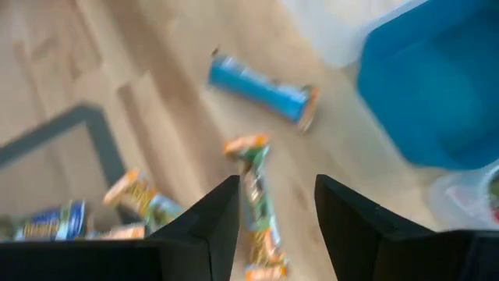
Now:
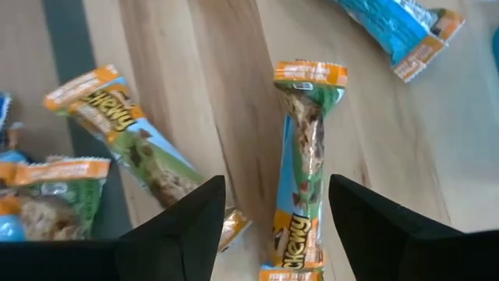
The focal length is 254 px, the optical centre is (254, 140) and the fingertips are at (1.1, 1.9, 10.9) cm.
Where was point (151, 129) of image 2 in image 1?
[163, 198]
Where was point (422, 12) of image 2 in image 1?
[296, 90]
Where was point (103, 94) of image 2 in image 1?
[133, 185]
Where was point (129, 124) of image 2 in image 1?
[151, 199]
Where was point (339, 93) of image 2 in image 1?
[265, 149]
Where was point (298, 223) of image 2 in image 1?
[255, 235]
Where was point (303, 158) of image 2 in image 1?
[249, 194]
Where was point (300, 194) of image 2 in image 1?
[253, 217]
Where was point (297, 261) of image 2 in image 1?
[263, 258]
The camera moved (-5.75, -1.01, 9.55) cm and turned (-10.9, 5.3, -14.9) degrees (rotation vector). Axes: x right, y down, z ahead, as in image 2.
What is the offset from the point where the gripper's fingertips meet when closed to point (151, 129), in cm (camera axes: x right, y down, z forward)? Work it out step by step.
Match in image 1: (163, 198)
Lens distortion: small
Corrected for the turn = (163, 198) rotated by (10.9, -5.3, 14.9) degrees = (131, 122)
Shift in x = 131 − 151 = -20 px
Pixels from centre = 131 − 254 = -123 px
Depth = (focal length × move right − pixels from centre × move ahead) / shift = (254 × (-5.75) − (-123) × 9.55) / (-20) = (-1460.5 − (-1174.65)) / (-20) = -285.85 / (-20) = 14.3 cm
Right of the camera = (x − centre x) × depth / focal length = (151 − 254) × 14.3 / 254 = -5.8 cm
Down from the camera = (y − centre y) × depth / focal length = (129 − 140) × 14.3 / 254 = -0.6 cm
Offset = (right, down, depth) − fingertips = (-5.8, -0.6, 14.3) − (1.1, 1.9, 10.9) = (-6.9, -2.5, 3.4) cm
Would closing now pinch that exact spot? no
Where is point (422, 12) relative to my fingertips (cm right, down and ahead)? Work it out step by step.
Match in image 1: (296, 90)
Lens distortion: small
Corrected for the turn = (296, 90) rotated by (10.9, -5.3, 14.9) degrees = (292, 49)
Shift in x = 292 − 422 = -130 px
Pixels from centre = 292 − 254 = 38 px
Depth = (focal length × move right − pixels from centre × move ahead) / shift = (254 × (-5.75) − 38 × 9.55) / (-130) = (-1460.5 − 362.9) / (-130) = -1823.4 / (-130) = 14.0 cm
Right of the camera = (x − centre x) × depth / focal length = (422 − 254) × 14.0 / 254 = 9.3 cm
Down from the camera = (y − centre y) × depth / focal length = (12 − 140) × 14.0 / 254 = -7.1 cm
Offset = (right, down, depth) − fingertips = (9.3, -7.1, 14.0) − (1.1, 1.9, 10.9) = (8.2, -9.0, 3.1) cm
Would closing now pinch that exact spot? no
